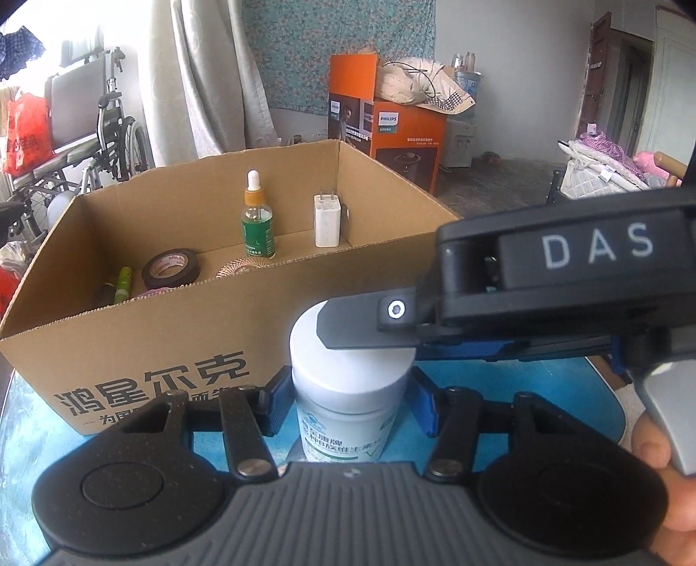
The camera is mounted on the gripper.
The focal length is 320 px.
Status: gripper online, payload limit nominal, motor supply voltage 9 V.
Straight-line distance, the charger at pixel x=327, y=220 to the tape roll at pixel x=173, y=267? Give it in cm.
18.7
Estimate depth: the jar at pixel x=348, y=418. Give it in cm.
11.3
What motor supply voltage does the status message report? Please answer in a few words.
9 V
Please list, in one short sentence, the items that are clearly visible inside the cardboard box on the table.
The box contains a dropper bottle, a roll of black tape, a white plug-in charger and a small green cylindrical object.
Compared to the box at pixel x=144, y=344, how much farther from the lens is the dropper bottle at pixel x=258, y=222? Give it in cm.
17.5
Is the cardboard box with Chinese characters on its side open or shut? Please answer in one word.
Open
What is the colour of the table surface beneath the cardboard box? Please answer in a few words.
It is blue.
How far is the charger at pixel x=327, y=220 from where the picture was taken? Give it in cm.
36.8
